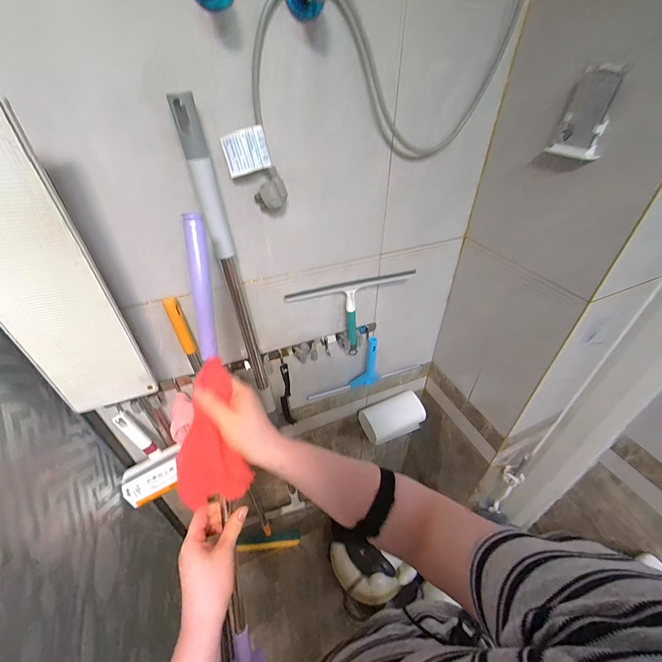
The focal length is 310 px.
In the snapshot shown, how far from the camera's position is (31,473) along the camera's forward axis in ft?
1.353

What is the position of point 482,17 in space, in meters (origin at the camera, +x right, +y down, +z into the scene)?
(0.228, -0.472, 0.473)

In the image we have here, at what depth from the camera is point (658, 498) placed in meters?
0.723

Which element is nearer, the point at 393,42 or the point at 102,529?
the point at 393,42

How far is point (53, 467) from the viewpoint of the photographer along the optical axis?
456mm

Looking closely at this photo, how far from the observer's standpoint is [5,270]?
0.341 m

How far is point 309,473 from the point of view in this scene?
1.283 ft

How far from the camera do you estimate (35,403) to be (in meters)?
0.447

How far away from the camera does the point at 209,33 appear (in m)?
0.368

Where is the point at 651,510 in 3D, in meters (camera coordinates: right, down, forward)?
(0.751, 0.421, 0.739)

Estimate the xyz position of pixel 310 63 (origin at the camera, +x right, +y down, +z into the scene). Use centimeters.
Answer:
(-2.7, -36.1, 42.4)

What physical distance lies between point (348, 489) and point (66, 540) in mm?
409

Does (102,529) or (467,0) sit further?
(102,529)

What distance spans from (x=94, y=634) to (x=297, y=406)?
0.519m

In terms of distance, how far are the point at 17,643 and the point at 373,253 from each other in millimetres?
714

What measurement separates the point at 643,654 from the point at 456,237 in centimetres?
68.4

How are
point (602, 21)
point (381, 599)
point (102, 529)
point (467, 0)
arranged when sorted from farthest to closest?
1. point (381, 599)
2. point (102, 529)
3. point (467, 0)
4. point (602, 21)

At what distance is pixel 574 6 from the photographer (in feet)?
1.427

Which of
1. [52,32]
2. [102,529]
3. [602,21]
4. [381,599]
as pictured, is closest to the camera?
[52,32]

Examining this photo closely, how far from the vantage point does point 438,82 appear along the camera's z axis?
539mm

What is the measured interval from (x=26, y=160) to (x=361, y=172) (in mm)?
432

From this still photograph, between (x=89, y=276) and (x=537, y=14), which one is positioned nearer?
(x=89, y=276)

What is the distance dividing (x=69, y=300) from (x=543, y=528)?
1.431 meters
